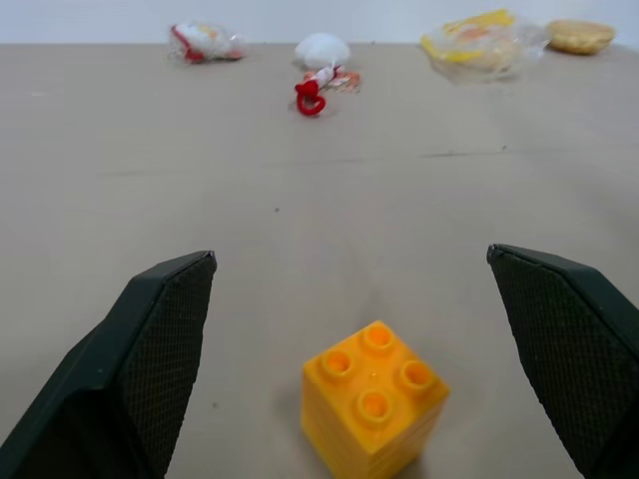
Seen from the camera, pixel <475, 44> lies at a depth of 0.499 m.
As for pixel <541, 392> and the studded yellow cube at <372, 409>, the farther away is the studded yellow cube at <372, 409>.
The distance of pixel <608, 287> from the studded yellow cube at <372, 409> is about 0.071 m.
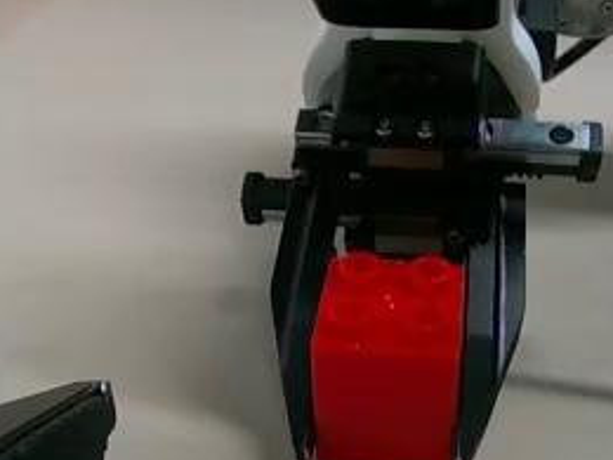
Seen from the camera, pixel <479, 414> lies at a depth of 0.207 m.
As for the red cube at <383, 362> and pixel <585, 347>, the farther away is pixel <585, 347>.
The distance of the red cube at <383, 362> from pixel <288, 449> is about 0.043 m.
